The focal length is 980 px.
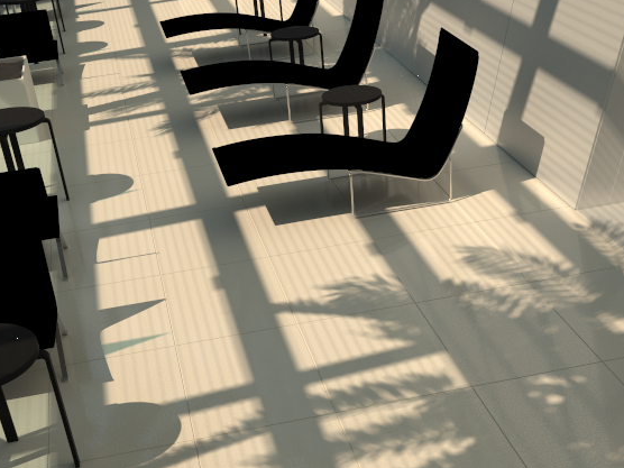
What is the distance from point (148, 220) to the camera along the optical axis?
8.48 meters

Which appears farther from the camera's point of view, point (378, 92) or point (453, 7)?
point (453, 7)

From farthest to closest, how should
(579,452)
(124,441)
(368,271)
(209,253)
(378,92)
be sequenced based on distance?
1. (378,92)
2. (209,253)
3. (368,271)
4. (124,441)
5. (579,452)

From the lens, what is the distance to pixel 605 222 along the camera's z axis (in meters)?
7.64

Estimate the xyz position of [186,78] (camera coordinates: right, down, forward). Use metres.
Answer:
(-1.29, -1.56, 10.79)

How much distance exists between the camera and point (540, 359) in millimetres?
5892

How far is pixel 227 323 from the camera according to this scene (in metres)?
6.66

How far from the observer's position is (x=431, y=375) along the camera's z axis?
5.83 meters

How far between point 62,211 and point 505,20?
14.2ft

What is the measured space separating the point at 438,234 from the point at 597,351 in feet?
6.81

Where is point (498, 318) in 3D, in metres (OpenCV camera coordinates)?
(1.22, 0.54, 6.41)

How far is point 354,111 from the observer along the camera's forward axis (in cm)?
1066

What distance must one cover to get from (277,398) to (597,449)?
1.86 m

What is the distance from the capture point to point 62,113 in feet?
38.1

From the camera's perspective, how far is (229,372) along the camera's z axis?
19.9 feet

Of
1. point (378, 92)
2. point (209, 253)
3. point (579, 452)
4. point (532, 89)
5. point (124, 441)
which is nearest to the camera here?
point (579, 452)

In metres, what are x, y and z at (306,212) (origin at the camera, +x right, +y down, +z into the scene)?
(-0.04, -0.16, 8.34)

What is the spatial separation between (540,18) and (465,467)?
195 inches

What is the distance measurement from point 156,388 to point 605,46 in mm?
4239

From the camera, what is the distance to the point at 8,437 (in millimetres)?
5536

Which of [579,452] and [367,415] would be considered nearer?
[579,452]

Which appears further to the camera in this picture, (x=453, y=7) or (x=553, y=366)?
(x=453, y=7)

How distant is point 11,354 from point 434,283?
10.3 feet
